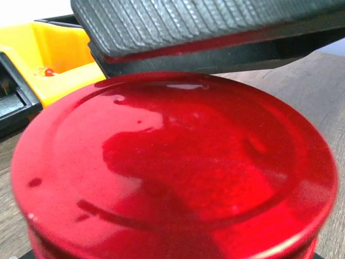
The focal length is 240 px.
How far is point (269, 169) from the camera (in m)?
0.047
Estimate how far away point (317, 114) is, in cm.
30.9
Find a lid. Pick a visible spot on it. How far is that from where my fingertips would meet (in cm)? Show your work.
Where the fingertips would meet: pixel (168, 234), depth ≈ 9.5 cm
Lid: pixel (171, 182), depth ≈ 4.4 cm
Ahead = object depth - fingertip depth = 4.4 - 9.5 = -5.1 cm
Right of the fingertips ≈ 0.0 cm
Down from the fingertips ≈ -2.8 cm
Distance = √(ahead² + right² + down²) = √((-5.1)² + 0.0² + (-2.8)²) = 5.8 cm
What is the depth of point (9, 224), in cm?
17.5
